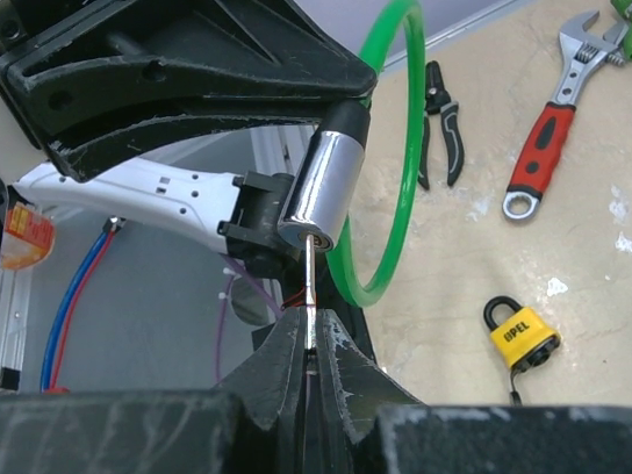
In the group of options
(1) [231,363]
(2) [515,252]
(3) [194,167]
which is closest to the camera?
(2) [515,252]

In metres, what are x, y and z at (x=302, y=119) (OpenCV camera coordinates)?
(-0.005, -0.047, 0.200)

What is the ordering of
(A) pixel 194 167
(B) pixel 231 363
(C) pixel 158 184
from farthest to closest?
(A) pixel 194 167 > (B) pixel 231 363 > (C) pixel 158 184

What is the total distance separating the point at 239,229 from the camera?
435 mm

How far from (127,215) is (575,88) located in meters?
0.46

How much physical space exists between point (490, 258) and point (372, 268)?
122 millimetres

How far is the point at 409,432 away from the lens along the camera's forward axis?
1.26 inches

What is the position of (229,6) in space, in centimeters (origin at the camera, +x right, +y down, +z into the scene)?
(-3.3, -8.8, 19.2)

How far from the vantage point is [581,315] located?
0.43 meters

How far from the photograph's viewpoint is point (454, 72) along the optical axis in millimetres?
598

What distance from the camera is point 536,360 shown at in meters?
0.41

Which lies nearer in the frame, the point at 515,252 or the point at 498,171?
the point at 515,252

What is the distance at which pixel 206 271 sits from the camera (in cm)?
63.1

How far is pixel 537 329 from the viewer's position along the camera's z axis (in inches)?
16.24

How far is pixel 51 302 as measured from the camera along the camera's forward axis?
0.74 metres

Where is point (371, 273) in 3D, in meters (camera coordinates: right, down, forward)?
(0.058, 0.039, 0.537)

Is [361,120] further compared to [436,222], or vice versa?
[436,222]

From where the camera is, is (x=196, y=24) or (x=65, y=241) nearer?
(x=196, y=24)

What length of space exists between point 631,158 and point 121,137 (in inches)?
18.07

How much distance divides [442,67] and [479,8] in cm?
12.0

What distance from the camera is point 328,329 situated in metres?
0.12

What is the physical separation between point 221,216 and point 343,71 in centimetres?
27.1

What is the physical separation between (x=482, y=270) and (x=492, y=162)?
121 millimetres
